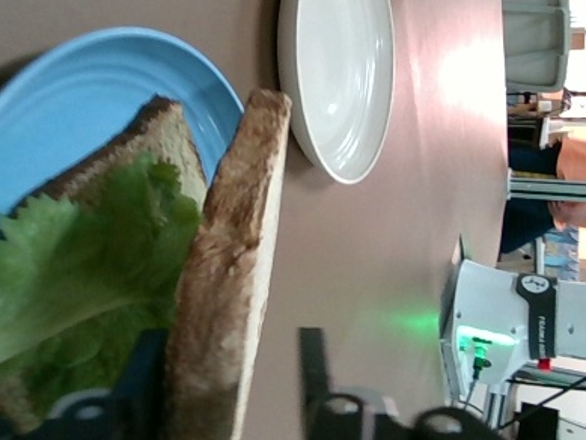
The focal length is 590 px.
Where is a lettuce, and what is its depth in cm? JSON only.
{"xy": [77, 278], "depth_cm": 19.8}
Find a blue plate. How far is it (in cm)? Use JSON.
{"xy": [80, 92], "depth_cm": 23.7}
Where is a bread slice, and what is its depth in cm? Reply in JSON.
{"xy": [225, 281], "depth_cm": 14.0}
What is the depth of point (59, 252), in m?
0.196
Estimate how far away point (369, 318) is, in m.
0.583
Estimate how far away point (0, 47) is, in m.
0.213
